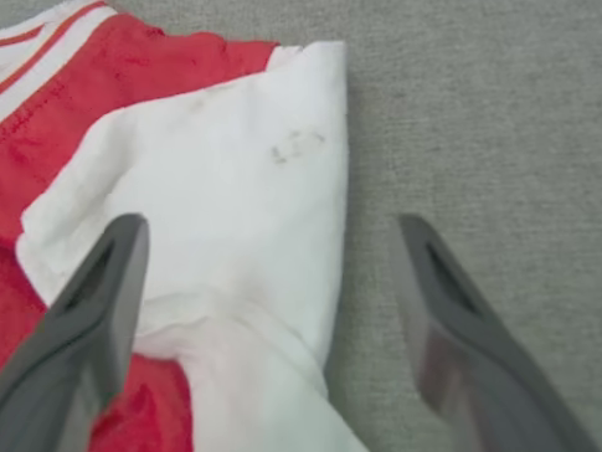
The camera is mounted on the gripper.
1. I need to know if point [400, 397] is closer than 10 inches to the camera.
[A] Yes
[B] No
[A] Yes
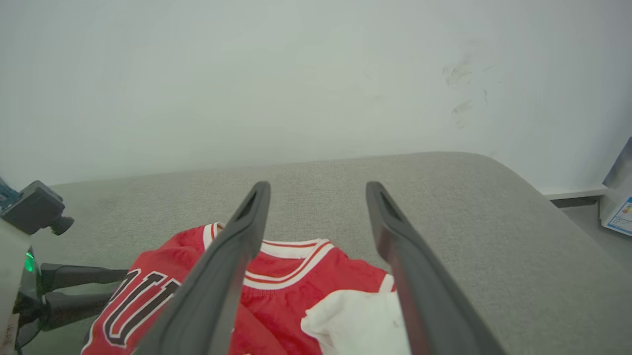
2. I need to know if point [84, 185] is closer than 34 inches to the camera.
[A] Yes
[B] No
[A] Yes
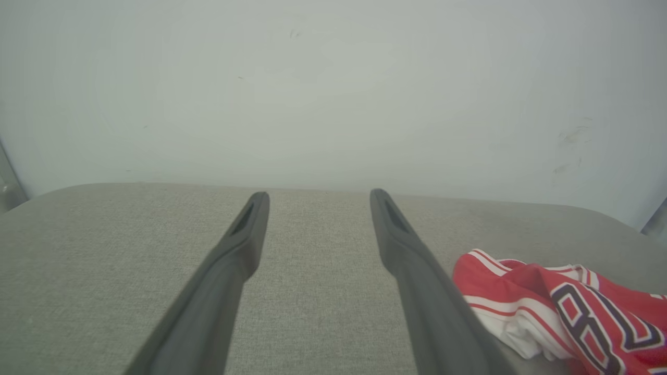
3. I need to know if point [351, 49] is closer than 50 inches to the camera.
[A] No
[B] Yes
[B] Yes
